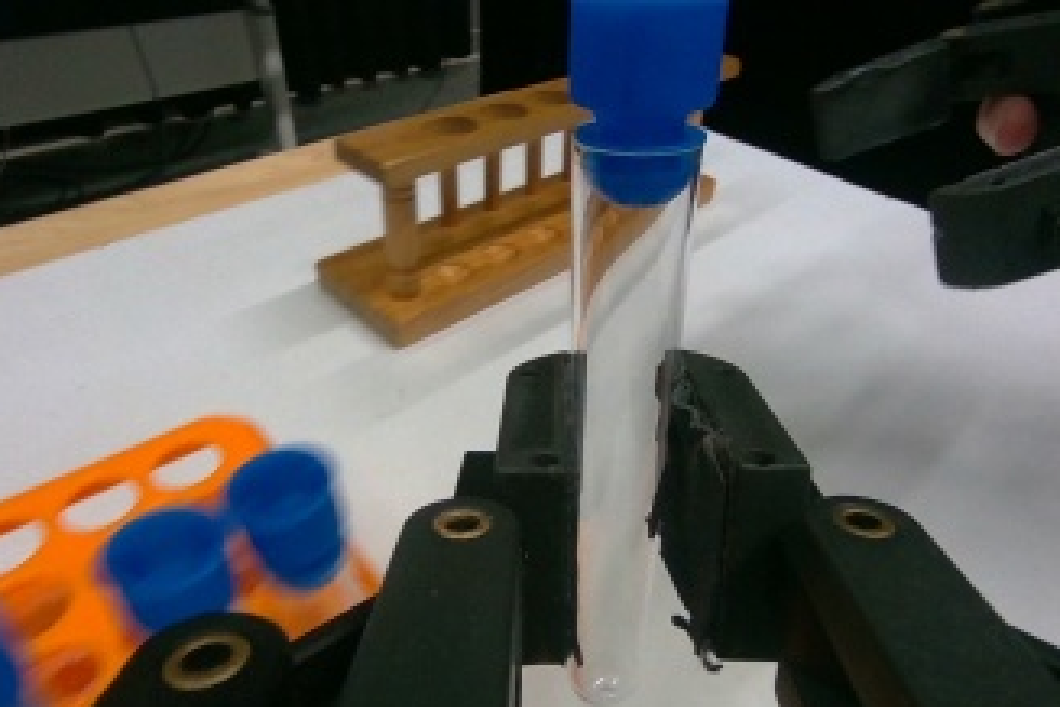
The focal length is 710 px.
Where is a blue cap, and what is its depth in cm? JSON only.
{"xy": [280, 497], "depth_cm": 10.4}
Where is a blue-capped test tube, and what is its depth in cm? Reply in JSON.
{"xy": [646, 40], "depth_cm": 5.8}
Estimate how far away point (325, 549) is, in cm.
10.8
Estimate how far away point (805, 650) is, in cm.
7.1
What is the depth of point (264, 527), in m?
0.099
